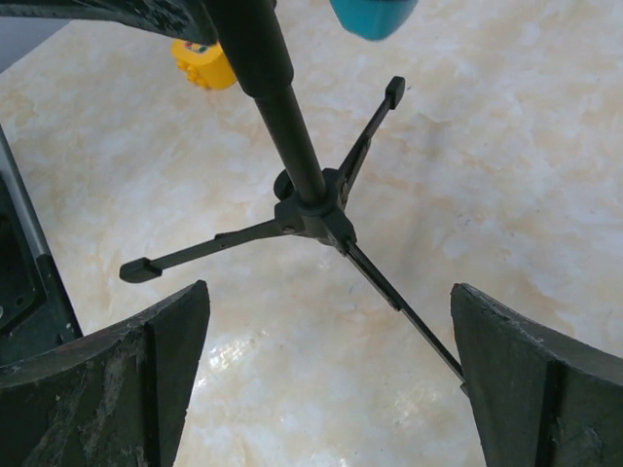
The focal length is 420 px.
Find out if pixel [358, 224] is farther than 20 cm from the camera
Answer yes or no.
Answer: yes
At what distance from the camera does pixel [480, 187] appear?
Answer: 27.6 cm
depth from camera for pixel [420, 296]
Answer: 25.9 cm
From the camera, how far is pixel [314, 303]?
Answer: 28.0 cm
